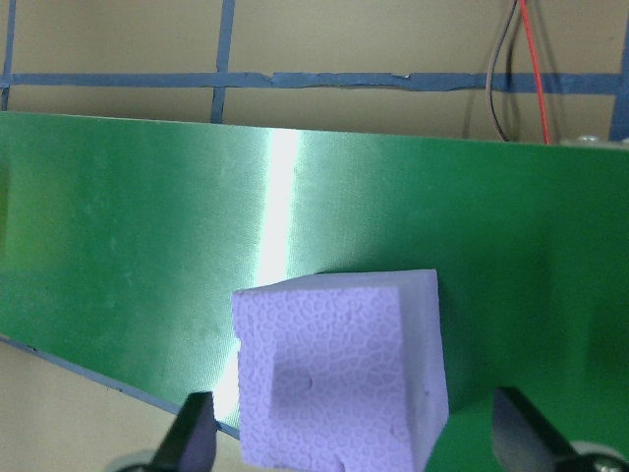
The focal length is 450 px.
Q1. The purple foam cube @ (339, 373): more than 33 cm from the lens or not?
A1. Nope

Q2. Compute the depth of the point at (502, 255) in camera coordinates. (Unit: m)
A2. 0.171 m, roughly.

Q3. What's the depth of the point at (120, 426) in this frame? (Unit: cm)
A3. The point at (120, 426) sits about 37.0 cm away.

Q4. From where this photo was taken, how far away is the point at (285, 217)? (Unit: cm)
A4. 21.0 cm or so.

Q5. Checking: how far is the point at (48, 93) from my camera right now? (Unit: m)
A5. About 0.386 m from the camera.

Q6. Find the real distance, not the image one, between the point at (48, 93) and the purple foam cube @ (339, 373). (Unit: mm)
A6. Estimated: 378 mm.

